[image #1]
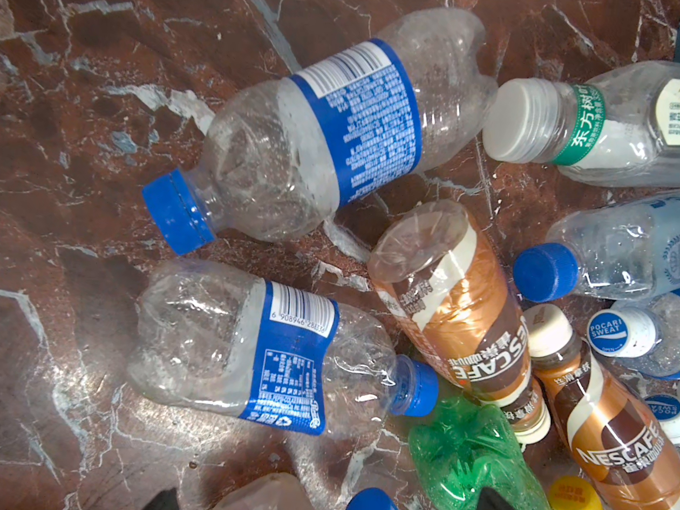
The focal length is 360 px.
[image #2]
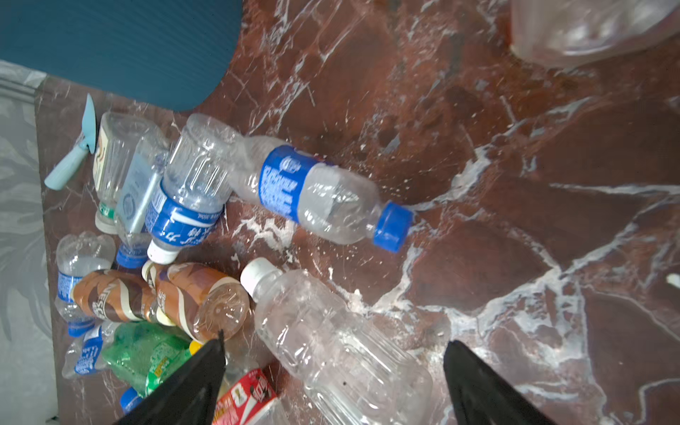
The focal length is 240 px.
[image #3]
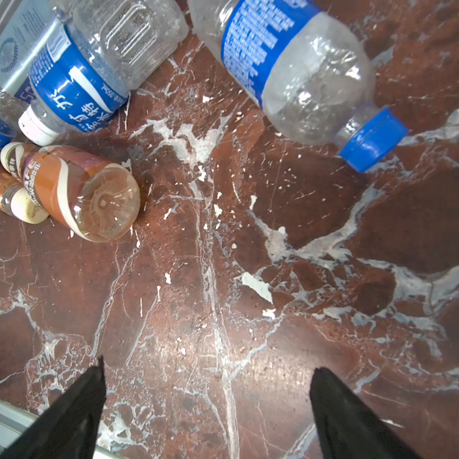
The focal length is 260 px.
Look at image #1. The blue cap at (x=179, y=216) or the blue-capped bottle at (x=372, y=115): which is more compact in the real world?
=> the blue cap
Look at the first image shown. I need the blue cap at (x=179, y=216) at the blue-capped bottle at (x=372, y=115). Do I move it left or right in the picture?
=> right
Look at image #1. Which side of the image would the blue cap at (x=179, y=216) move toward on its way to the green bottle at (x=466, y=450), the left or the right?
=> right
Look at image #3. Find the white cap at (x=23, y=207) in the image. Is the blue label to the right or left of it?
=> right
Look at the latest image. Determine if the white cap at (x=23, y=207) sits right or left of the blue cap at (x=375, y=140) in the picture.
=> left
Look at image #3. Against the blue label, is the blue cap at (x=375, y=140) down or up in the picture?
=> down
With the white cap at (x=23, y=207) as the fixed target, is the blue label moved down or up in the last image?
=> down
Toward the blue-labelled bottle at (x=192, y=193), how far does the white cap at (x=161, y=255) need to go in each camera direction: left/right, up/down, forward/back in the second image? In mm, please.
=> 58 millimeters to the right, 62 millimeters up, 40 millimeters back
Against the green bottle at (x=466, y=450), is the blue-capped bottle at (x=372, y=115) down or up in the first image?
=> up
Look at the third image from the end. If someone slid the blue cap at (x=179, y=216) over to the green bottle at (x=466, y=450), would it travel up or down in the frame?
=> down
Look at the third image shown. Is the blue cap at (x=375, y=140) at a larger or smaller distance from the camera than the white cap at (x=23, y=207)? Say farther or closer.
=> closer
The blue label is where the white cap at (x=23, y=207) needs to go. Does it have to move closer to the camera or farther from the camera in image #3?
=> closer
